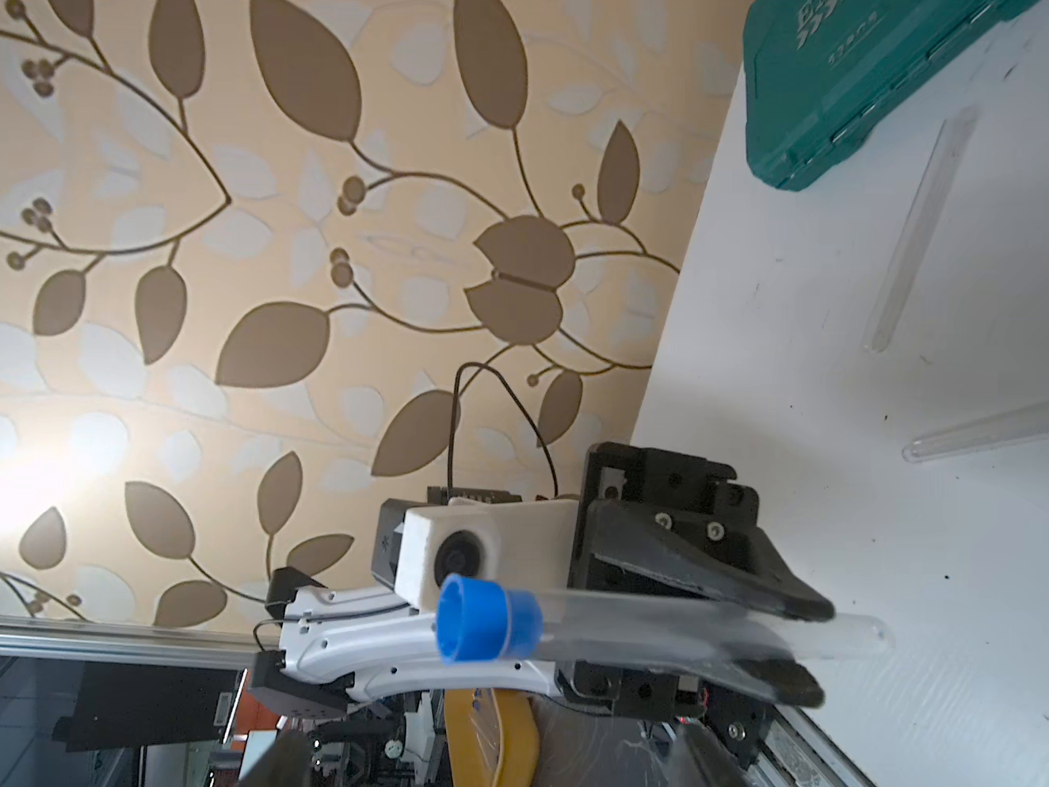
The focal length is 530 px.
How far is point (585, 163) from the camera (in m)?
0.660
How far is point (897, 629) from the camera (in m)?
0.349
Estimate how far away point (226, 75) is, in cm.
57.0
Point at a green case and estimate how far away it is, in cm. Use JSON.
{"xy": [854, 74], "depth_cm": 38.5}
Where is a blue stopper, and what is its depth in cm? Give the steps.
Pixel: (479, 621)
Edges: (436, 618), (542, 618)
Apparent size = 542 - 436 = 106 px
Actual size ≈ 2.4 cm
Depth = focal length · actual size / apparent size = 530 · 2.4 / 106 = 12.0 cm
